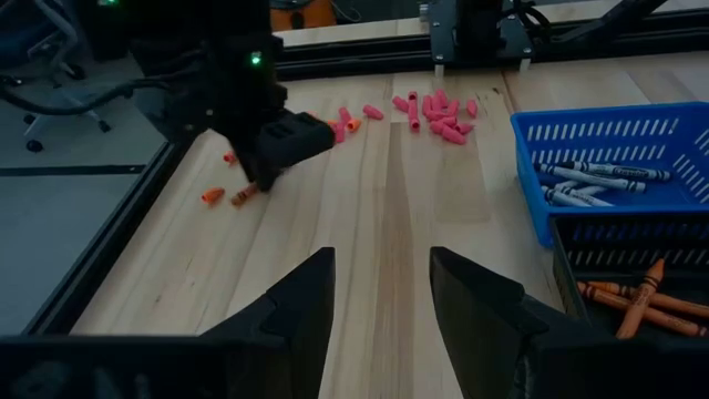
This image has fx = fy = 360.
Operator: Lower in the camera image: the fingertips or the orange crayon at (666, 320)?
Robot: The orange crayon at (666, 320) is lower in the camera image.
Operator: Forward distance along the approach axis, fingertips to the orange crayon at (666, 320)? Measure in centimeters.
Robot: About 8.7 centimeters.
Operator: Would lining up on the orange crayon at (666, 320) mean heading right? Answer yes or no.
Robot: Yes
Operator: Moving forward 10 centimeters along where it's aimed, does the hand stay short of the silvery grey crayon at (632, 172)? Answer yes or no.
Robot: Yes
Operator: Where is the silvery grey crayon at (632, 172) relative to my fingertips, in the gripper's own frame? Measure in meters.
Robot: Using the gripper's own axes, the move from the fingertips to the silvery grey crayon at (632, 172) is 0.223 meters right, 0.023 meters down and 0.197 meters forward.
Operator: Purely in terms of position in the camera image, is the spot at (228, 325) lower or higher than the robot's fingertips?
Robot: The spot at (228, 325) is lower in the camera image.
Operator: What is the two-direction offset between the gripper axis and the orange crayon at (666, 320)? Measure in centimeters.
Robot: In the gripper frame, pointing the fingers straight at the orange crayon at (666, 320) calls for a shift of 18.2 centimeters right and 8.9 centimeters down.
